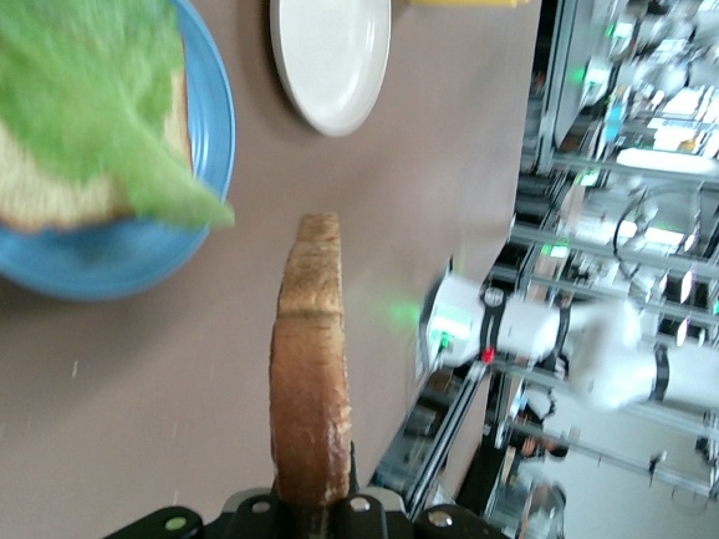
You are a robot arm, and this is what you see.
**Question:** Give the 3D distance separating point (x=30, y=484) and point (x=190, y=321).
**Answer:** 15.9 cm.

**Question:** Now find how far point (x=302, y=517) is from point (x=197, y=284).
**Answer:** 32.0 cm.

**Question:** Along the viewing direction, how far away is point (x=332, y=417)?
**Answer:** 10.6 cm.

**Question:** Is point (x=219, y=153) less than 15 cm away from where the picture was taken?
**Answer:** No.

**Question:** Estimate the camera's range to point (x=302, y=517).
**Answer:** 11.3 cm.

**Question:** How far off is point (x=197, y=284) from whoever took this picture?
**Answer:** 40.5 cm.

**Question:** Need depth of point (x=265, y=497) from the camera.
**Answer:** 11.8 cm.

